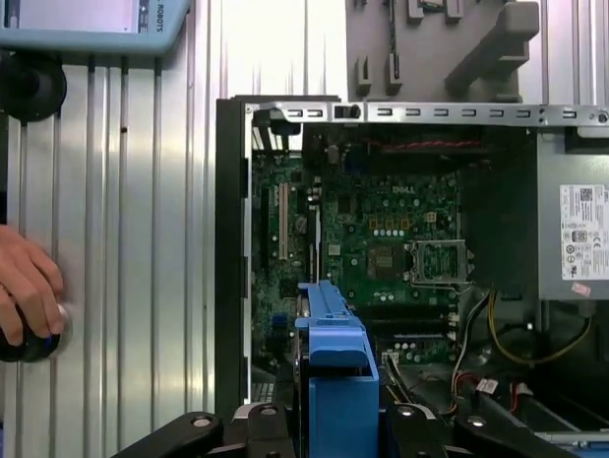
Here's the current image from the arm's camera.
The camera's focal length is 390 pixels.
How far from the camera would you say the spot at pixel (13, 155) is? Answer: Its depth is about 18.4 inches.
How far from the camera would you say the spot at pixel (44, 115) is? Answer: Its depth is about 18.4 inches.
How far from the camera would you say the mouse at (35, 344) is? Answer: Its depth is about 16.3 inches.
How far from the camera would you say the spot at pixel (275, 85) is? Answer: Its depth is about 18.8 inches.
How far from the camera would you say the spot at pixel (163, 98) is? Answer: Its depth is about 18.7 inches.
How far from the camera would you say the spot at pixel (393, 185) is? Answer: Its depth is about 18.0 inches.
Checking: how far is the spot at pixel (355, 301) from my camera right now? Answer: I'd say 17.7 inches.
